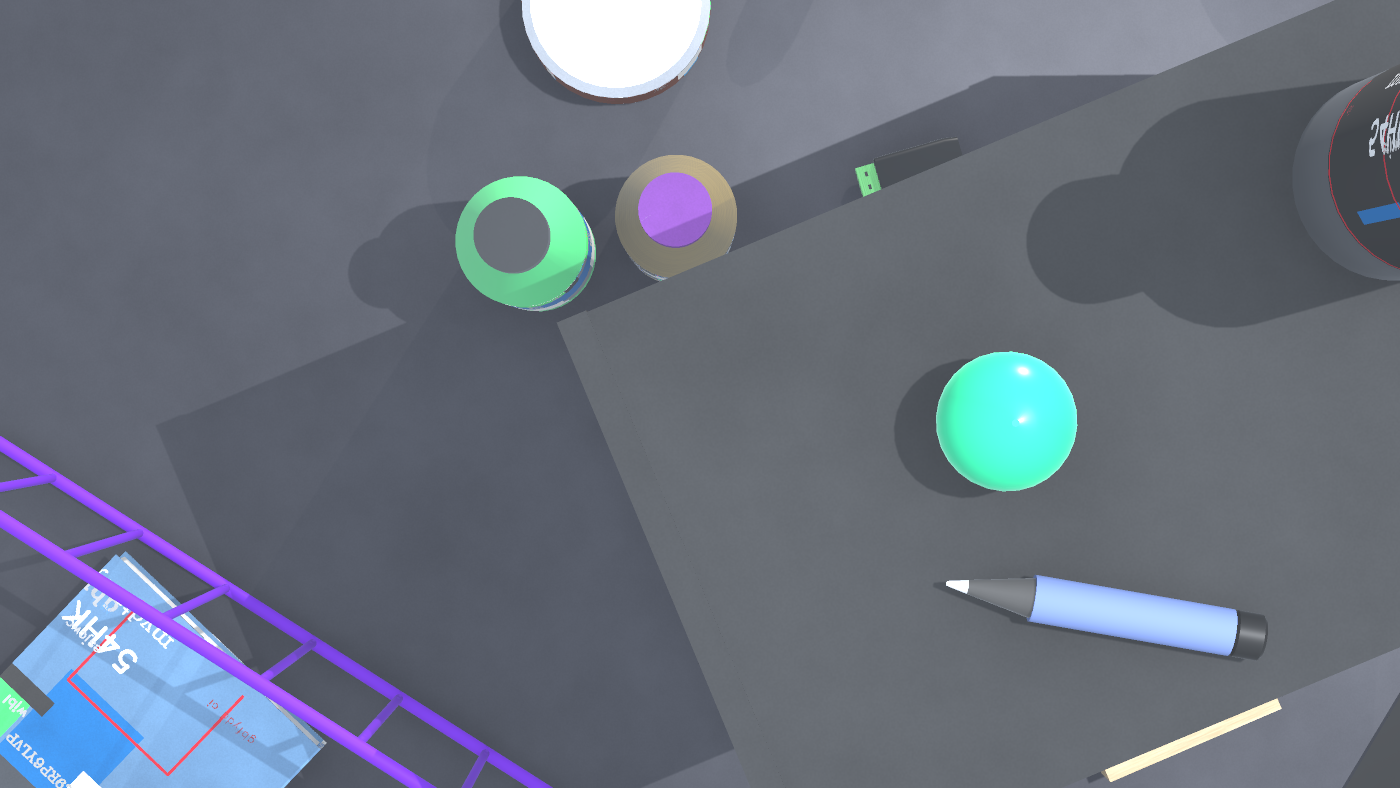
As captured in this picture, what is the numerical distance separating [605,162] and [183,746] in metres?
0.33

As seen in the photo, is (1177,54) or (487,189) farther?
(1177,54)

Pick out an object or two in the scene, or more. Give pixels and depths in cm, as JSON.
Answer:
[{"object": "plug", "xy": [906, 164], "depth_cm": 110.6}, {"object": "bottle", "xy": [525, 244], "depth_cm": 95.7}]

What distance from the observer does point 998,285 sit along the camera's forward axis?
0.70m

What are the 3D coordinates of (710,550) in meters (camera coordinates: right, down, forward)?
(0.003, 0.046, 0.706)

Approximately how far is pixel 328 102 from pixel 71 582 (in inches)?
9.96

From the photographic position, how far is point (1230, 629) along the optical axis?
0.69m

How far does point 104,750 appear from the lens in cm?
110.0

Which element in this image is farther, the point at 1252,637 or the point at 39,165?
the point at 39,165

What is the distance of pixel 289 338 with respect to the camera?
3.664 ft

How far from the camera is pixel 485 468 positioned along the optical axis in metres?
1.12

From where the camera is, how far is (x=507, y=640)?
1119mm

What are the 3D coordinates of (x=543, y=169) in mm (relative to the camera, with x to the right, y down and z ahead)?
(-73, -104, 1116)

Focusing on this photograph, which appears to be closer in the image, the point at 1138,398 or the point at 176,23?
the point at 1138,398

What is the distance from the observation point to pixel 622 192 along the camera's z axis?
1.01 m

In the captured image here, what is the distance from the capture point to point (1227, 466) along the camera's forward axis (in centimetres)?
70.5

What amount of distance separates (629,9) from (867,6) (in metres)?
0.12
